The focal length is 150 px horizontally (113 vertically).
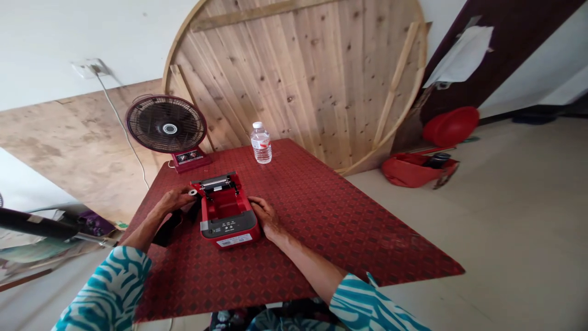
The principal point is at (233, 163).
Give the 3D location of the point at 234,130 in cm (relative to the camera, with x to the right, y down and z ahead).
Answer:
(0.3, -26.6, 88.4)

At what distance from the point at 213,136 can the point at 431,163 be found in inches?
67.79

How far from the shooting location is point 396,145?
153.9 cm

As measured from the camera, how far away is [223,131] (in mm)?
883

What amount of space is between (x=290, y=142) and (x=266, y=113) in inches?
11.26

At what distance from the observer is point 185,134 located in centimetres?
64.4

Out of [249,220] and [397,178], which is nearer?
[249,220]

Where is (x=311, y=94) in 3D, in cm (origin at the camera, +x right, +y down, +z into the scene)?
(44.9, -52.6, 84.7)

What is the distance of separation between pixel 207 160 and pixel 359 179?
1527mm

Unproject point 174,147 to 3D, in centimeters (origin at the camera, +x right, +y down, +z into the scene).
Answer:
(-27.0, -9.7, 67.1)

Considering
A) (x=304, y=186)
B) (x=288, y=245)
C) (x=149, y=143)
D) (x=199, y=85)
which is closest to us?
(x=288, y=245)

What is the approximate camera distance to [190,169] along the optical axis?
2.326ft

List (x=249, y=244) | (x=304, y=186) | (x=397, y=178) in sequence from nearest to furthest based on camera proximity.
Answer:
1. (x=249, y=244)
2. (x=304, y=186)
3. (x=397, y=178)

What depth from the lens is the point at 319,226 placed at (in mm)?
360

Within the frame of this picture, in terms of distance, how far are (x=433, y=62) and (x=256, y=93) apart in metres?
1.273

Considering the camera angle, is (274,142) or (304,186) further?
(274,142)

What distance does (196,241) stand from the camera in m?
0.377

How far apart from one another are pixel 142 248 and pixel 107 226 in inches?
53.19

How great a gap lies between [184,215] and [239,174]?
273mm

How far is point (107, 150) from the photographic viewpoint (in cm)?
88.9

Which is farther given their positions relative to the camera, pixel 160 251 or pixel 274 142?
pixel 274 142

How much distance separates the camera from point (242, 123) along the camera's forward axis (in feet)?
2.837

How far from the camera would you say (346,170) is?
1.273 metres
